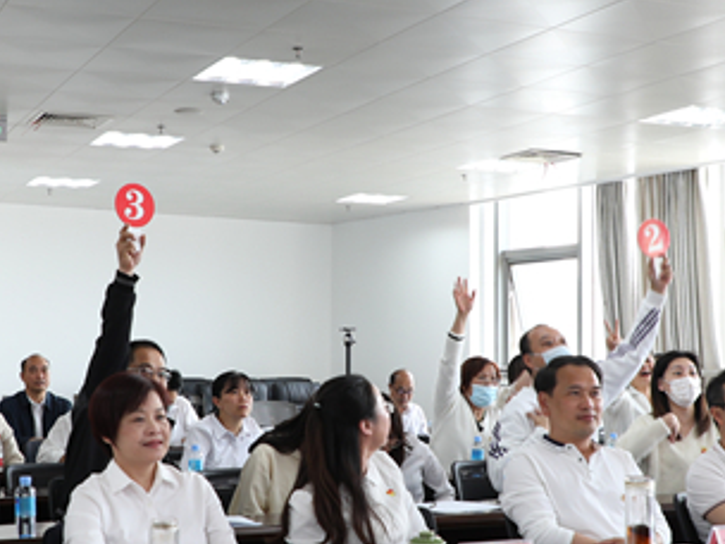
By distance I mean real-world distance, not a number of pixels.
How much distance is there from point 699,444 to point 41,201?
930 centimetres

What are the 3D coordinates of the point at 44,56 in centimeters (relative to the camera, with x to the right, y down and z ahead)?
(-177, -119, 674)

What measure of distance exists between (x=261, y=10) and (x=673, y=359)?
8.43 ft

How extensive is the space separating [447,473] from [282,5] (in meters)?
2.44

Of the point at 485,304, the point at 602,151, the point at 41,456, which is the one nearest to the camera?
the point at 41,456

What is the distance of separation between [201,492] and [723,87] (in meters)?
5.67

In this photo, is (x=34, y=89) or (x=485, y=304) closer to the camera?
(x=34, y=89)

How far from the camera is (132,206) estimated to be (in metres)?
4.90

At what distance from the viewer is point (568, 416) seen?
3.61 meters

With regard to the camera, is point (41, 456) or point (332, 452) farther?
point (41, 456)

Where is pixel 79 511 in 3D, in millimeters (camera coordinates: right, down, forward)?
(-689, 585, 2905)

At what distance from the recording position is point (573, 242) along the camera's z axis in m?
12.6

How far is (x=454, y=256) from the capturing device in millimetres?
13312

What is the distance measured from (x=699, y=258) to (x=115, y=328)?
8152mm

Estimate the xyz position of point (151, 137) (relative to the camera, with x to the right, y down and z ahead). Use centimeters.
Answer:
(-160, -101, 918)

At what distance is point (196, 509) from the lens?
309cm

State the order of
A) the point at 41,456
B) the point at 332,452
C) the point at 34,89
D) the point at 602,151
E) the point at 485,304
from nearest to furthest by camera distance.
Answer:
1. the point at 332,452
2. the point at 41,456
3. the point at 34,89
4. the point at 602,151
5. the point at 485,304

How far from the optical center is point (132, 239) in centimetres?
405

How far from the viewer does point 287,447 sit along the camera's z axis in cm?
365

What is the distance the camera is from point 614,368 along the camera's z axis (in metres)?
5.27

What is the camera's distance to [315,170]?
10779 mm

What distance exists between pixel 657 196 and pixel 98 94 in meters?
5.73
